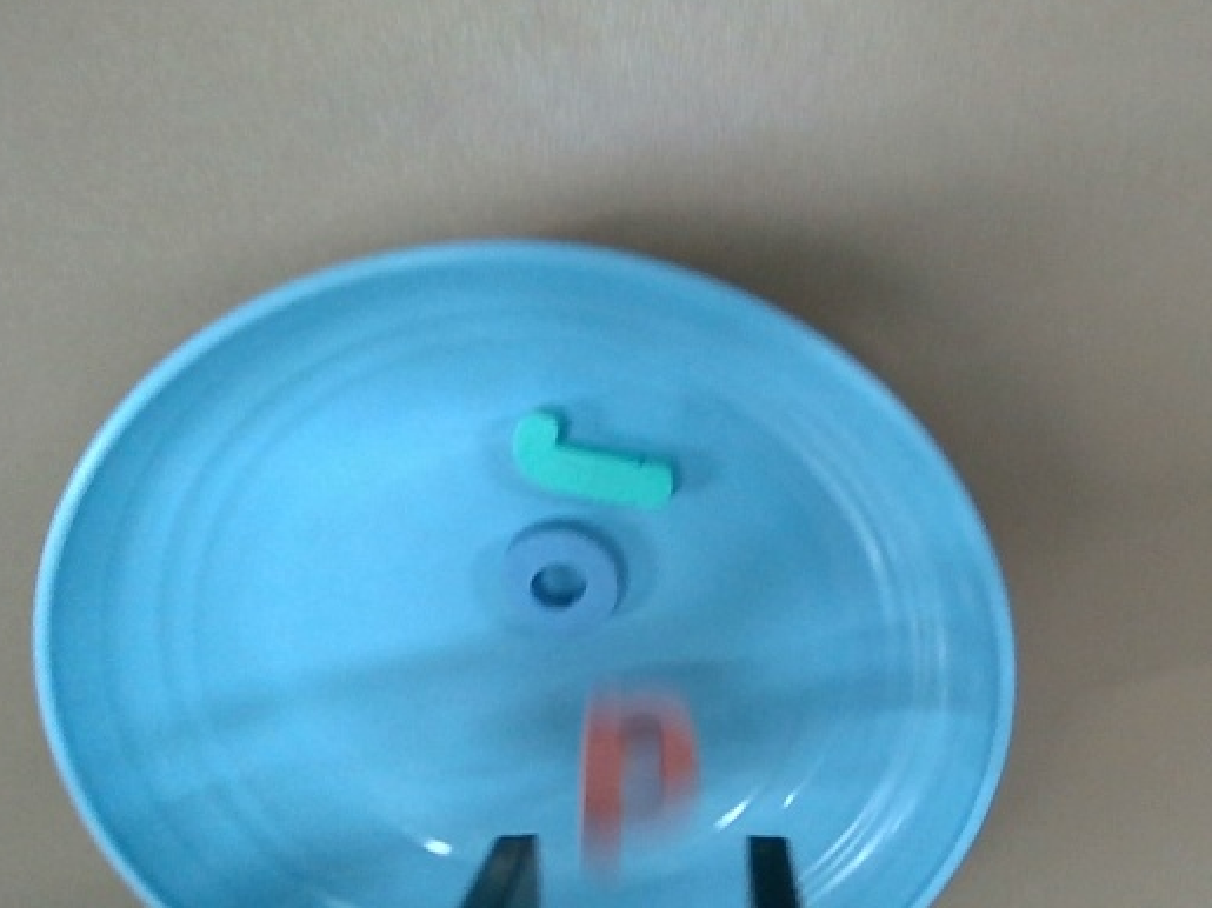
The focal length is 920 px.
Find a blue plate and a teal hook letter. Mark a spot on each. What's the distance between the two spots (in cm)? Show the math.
Blue plate: pixel (243, 626), depth ≈ 19.5 cm
Teal hook letter: pixel (591, 466), depth ≈ 18.1 cm
Gap across the image ≈ 8.4 cm
Depth gap = 19.5 - 18.1 = 1.4 cm
Distance = sqrt(gap across the image^2 + depth gap^2) = sqrt(8.4^2 + 1.4^2) = 8.5 cm
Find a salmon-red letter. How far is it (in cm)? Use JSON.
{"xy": [636, 779], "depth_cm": 21.6}
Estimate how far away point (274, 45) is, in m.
0.16
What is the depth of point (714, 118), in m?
0.17
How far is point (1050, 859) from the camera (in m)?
0.24
